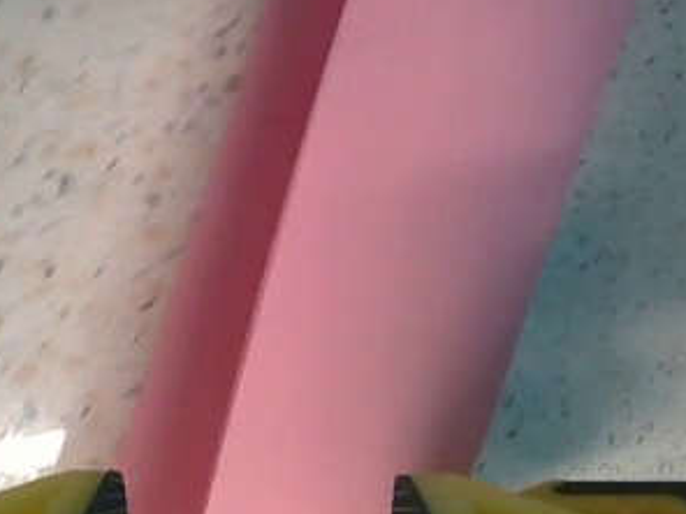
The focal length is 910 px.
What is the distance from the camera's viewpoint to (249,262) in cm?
18.0

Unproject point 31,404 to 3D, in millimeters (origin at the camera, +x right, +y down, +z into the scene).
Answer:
(-56, 26, 159)

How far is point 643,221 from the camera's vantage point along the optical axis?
257 mm

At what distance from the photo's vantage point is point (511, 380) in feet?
0.790

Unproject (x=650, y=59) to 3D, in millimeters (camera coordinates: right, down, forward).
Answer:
(79, -52, 240)

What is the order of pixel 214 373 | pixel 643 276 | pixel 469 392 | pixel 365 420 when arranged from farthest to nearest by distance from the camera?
pixel 643 276
pixel 469 392
pixel 365 420
pixel 214 373

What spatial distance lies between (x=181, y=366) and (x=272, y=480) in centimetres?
3.2

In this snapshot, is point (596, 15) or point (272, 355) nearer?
point (272, 355)

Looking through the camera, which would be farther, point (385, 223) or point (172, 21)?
point (385, 223)

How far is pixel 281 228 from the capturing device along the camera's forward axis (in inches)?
7.05

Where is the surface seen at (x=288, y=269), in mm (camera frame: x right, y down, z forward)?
(-11, 2, 182)

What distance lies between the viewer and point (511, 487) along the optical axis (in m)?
0.253

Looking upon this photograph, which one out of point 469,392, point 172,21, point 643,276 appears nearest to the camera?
point 172,21

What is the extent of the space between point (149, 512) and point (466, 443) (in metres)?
0.085

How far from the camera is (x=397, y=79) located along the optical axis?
0.186 meters

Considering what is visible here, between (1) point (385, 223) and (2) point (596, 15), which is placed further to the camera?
(2) point (596, 15)

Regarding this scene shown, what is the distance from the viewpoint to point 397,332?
0.666ft

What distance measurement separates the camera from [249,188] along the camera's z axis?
6.87 inches

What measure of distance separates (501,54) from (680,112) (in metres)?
0.077

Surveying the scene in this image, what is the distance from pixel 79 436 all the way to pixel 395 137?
0.284 ft

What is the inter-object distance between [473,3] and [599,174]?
6.8 cm

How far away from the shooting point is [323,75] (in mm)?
177
